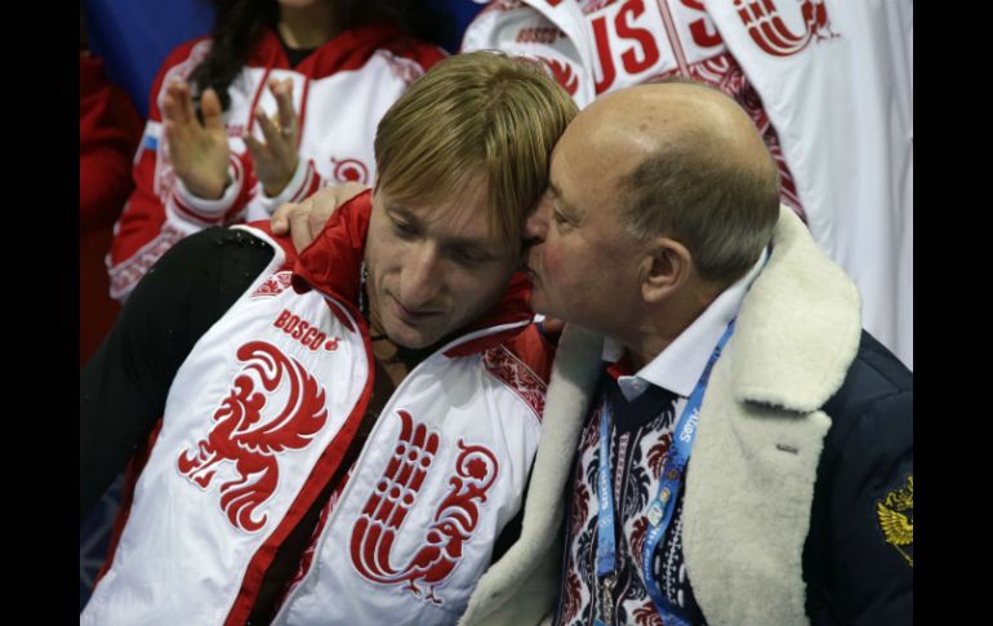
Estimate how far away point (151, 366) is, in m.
6.56
